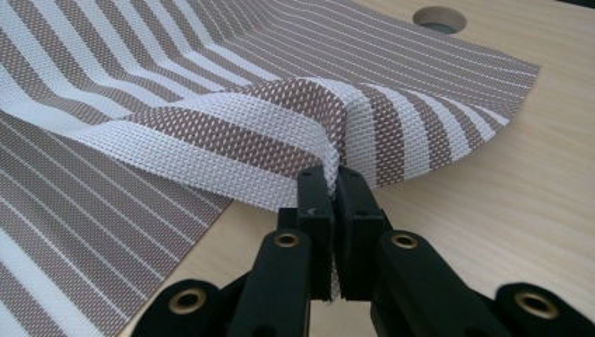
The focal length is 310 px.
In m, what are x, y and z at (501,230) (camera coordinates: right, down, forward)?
(0.120, 0.037, 0.178)

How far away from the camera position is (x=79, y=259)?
183 mm

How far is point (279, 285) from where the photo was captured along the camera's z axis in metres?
0.058

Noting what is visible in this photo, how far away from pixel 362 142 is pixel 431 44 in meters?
0.175

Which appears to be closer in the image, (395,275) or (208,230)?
(395,275)

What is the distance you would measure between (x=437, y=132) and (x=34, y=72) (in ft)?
0.991

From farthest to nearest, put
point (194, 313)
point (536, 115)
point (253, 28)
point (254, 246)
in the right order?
1. point (253, 28)
2. point (536, 115)
3. point (254, 246)
4. point (194, 313)

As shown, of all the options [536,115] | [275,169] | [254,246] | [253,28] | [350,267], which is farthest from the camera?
[253,28]

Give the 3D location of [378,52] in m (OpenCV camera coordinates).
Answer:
(0.073, -0.104, 0.275)

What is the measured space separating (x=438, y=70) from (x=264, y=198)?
0.194 metres

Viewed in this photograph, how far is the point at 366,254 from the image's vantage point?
78 millimetres

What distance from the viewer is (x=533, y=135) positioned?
213 mm

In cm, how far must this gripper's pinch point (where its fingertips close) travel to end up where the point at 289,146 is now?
5.1

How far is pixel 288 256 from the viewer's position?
0.218ft

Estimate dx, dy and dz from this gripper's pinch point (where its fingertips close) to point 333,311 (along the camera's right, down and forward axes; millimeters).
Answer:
(10, 69, 49)

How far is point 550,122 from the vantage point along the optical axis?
218 millimetres

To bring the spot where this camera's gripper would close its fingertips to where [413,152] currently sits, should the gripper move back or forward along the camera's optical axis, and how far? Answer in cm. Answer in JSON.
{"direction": "forward", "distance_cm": 5.5}

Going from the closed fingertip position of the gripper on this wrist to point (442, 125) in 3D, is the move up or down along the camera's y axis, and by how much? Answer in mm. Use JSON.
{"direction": "up", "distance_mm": 31}

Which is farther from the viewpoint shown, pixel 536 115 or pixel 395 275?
pixel 536 115

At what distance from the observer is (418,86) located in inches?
9.74

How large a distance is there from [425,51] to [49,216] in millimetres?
319

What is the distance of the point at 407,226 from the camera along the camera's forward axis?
18.4 centimetres

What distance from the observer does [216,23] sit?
0.960ft

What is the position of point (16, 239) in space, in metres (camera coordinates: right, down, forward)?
(-0.179, 0.045, 0.193)

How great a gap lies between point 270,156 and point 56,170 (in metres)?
0.172

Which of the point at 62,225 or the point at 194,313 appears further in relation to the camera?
the point at 62,225

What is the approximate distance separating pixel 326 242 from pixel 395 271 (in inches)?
0.79
